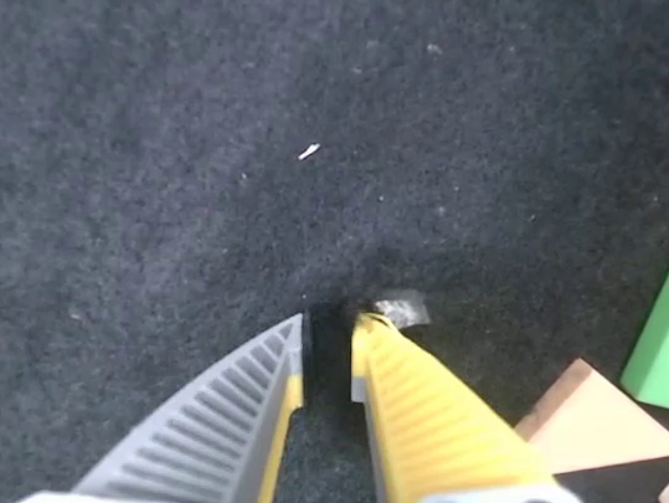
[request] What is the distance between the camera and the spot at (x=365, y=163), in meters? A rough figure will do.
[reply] 0.12 m
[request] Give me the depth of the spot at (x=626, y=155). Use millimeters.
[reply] 118 mm
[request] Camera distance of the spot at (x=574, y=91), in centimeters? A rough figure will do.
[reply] 11 cm
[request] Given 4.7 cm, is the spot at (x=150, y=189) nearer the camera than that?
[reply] No
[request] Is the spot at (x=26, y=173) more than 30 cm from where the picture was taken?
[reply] No
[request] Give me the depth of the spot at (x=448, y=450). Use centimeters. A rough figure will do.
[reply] 9 cm
